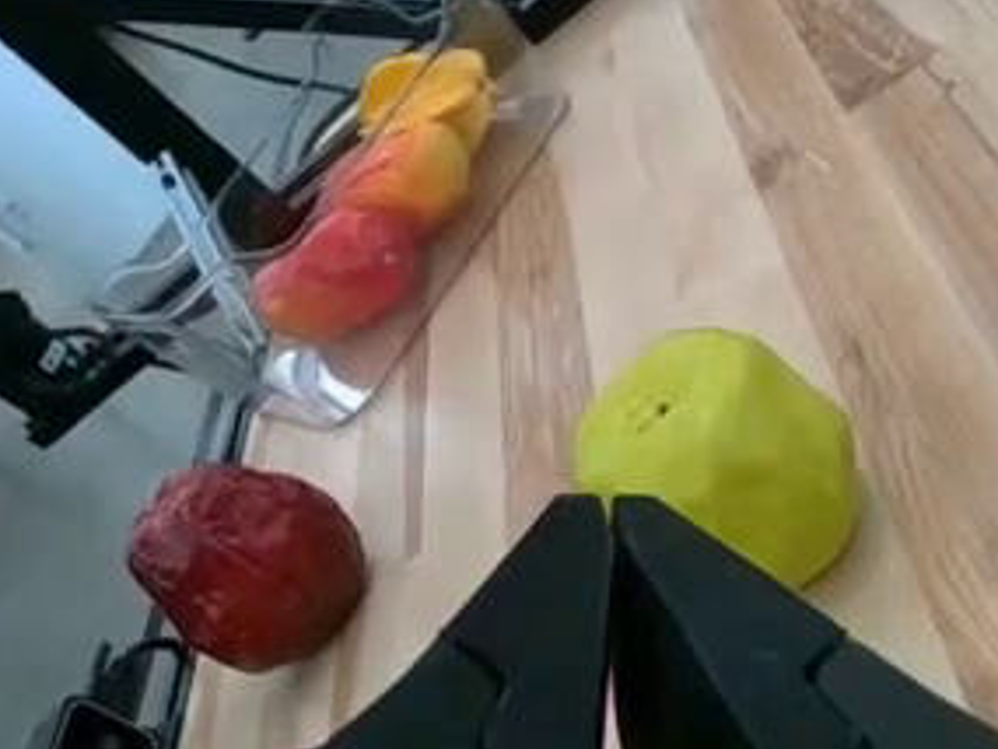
measured depth of the red round fruit at pixel 243,537 (centimetres) = 42.3
object width the red round fruit at pixel 243,537 (centimetres) = 8.7
